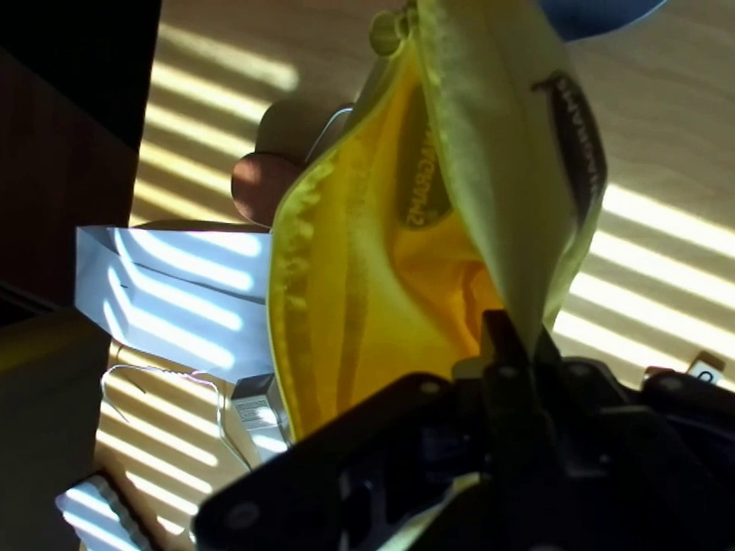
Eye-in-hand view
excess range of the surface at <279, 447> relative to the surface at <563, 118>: 29.4 centimeters
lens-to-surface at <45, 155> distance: 143.3 centimeters
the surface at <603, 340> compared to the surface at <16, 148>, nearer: The surface at <603, 340>
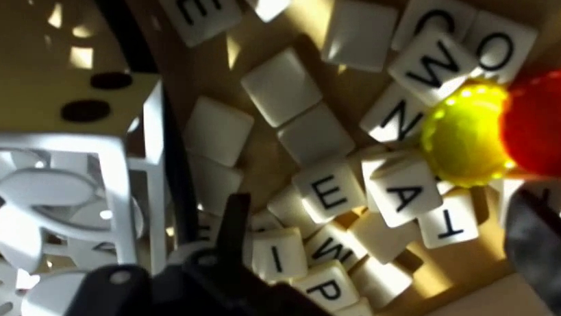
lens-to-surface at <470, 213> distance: 16.4 centimeters
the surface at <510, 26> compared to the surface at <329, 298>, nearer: The surface at <510, 26>
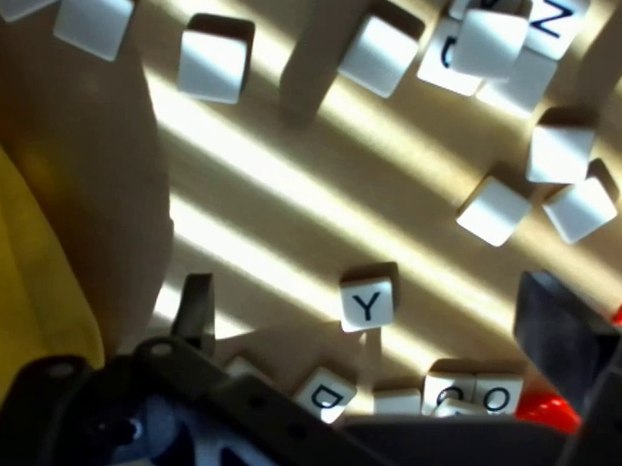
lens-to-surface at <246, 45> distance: 16.6 centimeters
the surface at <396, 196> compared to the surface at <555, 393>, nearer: The surface at <396, 196>
